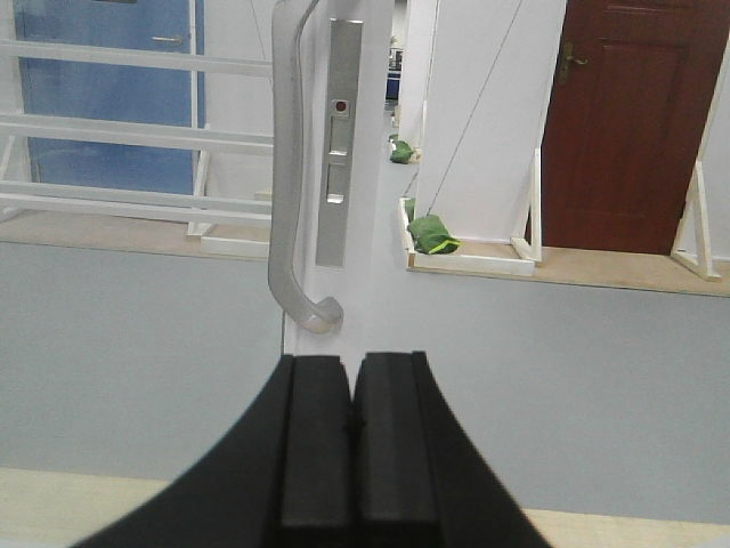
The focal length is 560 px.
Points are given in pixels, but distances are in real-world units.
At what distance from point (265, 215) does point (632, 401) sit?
1638mm

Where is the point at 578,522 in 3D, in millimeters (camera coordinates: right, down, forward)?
(500, 591, 1243)

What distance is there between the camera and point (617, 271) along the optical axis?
2894 millimetres

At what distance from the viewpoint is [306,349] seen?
537 millimetres

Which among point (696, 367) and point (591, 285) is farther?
point (591, 285)

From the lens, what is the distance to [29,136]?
1.692ft

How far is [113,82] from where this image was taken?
0.499 meters

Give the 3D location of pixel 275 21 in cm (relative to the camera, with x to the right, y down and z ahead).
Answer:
(-5.4, -16.9, 41.5)

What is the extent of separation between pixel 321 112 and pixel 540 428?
139.1 centimetres

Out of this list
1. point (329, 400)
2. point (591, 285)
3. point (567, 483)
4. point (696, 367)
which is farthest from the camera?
point (591, 285)

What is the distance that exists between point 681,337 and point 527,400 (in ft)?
2.993

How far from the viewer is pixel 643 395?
70.62 inches

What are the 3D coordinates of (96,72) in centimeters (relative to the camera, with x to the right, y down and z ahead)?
(-22.1, -15.6, 49.6)

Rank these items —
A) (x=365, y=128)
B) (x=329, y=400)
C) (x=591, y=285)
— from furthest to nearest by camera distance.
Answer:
1. (x=591, y=285)
2. (x=365, y=128)
3. (x=329, y=400)

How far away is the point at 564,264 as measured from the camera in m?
2.964

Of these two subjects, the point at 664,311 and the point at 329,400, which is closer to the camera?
the point at 329,400

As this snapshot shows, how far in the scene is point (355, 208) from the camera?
0.487 metres

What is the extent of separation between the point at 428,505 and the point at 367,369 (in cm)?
3.3

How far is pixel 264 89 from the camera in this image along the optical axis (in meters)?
0.500

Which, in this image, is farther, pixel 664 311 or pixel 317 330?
pixel 664 311

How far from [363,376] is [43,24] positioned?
0.507 metres

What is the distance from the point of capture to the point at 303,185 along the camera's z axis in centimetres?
48.4
